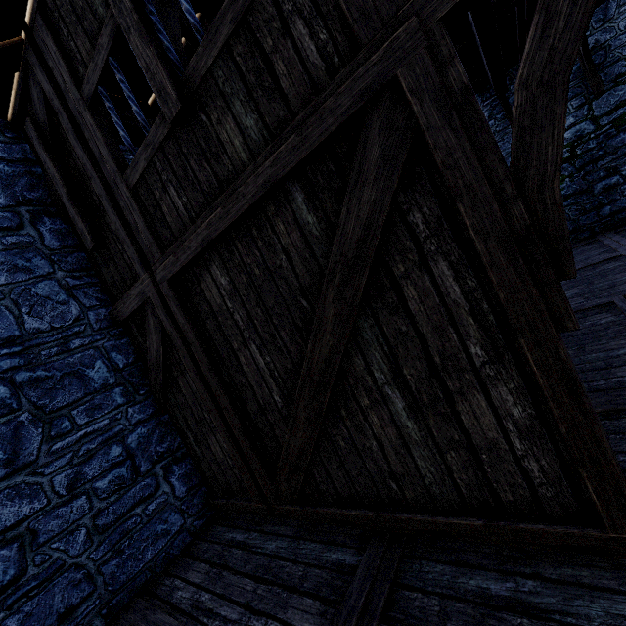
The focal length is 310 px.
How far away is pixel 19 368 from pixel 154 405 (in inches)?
58.7

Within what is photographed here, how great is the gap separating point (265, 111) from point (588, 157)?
40.1ft

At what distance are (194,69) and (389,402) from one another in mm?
2820

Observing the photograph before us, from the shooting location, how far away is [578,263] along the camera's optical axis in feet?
25.8

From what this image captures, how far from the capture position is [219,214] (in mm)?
2539

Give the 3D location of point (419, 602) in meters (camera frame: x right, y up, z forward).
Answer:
(0.71, -1.92, 2.08)

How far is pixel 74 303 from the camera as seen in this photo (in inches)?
156

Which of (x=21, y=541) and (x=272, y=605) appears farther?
(x=21, y=541)

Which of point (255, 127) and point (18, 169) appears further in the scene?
point (18, 169)

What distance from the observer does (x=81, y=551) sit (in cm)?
329

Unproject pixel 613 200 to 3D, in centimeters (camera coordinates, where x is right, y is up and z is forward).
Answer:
(919, 345, 956)

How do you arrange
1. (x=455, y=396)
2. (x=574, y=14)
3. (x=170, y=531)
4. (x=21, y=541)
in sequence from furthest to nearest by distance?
(x=170, y=531) → (x=21, y=541) → (x=455, y=396) → (x=574, y=14)

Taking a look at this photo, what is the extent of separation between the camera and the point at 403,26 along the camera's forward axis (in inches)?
59.2

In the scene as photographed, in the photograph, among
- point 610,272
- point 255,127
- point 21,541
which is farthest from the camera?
point 610,272

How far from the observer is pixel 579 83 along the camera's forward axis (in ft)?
30.8

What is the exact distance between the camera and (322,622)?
2234 mm

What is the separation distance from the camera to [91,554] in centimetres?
333

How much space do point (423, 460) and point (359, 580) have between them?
106cm

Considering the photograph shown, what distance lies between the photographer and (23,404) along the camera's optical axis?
131 inches

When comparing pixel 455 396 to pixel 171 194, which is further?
pixel 171 194

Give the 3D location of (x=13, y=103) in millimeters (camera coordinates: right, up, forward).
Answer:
(-3717, 2601, 3881)

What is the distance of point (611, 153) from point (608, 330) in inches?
346

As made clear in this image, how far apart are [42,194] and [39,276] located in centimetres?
118
